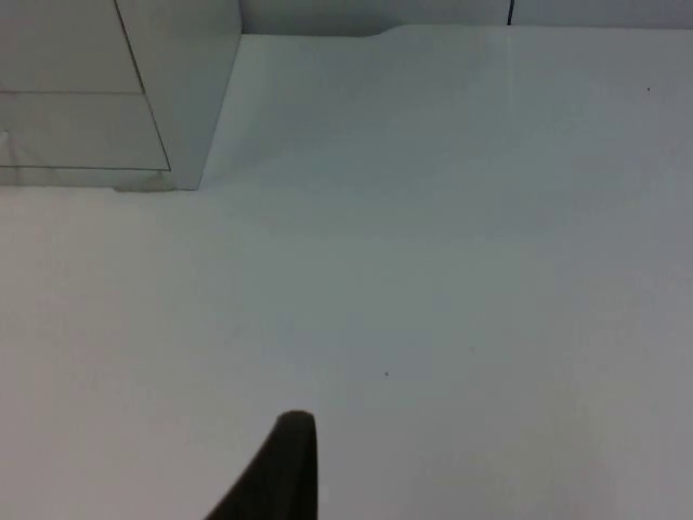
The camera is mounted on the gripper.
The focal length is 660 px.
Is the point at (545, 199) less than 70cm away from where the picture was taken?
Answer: Yes
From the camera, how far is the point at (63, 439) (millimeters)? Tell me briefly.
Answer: The point at (63, 439) lies at roughly 418mm from the camera.
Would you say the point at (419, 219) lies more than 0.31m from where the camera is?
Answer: Yes
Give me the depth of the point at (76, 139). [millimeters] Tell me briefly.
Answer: The distance from the camera to the point at (76, 139) is 524mm.
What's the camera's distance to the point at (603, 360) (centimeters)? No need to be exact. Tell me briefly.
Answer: The camera is separated from the point at (603, 360) by 44cm.
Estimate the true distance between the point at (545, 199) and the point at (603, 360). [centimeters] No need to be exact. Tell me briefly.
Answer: The Euclidean distance from the point at (545, 199) to the point at (603, 360) measures 16cm.
